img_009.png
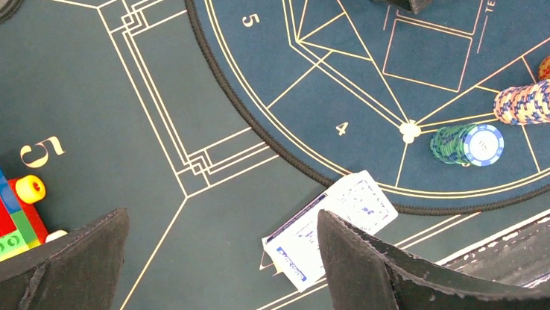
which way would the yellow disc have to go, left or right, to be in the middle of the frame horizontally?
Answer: Right.
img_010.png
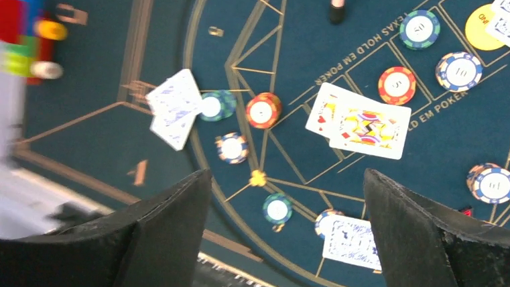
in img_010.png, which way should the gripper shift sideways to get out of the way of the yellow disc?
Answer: Left.
